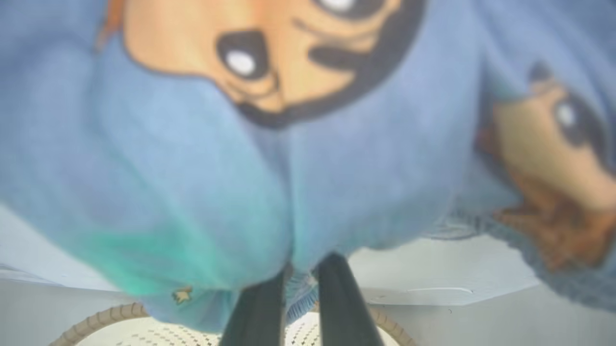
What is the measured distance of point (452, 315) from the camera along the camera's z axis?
0.307 m
